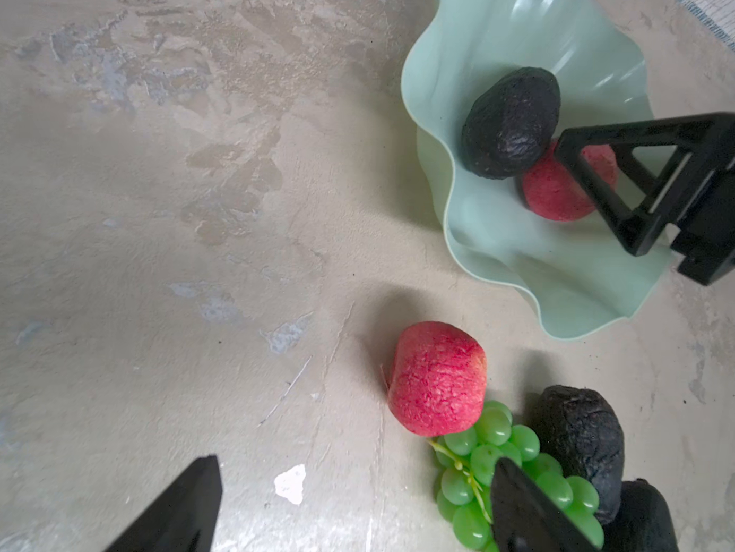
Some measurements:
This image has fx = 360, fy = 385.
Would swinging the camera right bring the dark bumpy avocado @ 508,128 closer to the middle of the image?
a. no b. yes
b.
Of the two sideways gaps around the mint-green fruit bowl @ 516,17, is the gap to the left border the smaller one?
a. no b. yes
a.
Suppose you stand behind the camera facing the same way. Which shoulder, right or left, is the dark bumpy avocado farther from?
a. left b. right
a.
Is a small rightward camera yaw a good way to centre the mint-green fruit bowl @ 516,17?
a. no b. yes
b.
